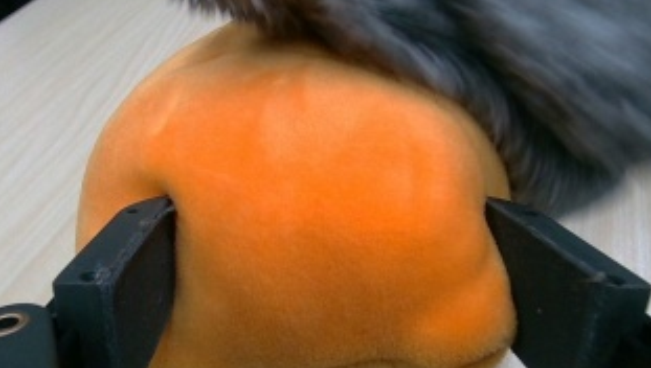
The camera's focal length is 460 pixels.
The z-distance from the camera to the orange plush at (302, 226) is 7.4 cm.
The point at (557, 90) appears at a camera distance of 10.4 cm.
The distance from the camera to the point at (350, 218) is 7.3 cm.
Measured from the camera, the point at (338, 34) is 9.6 cm away.
The camera is separated from the point at (308, 24) by 8.6 cm.
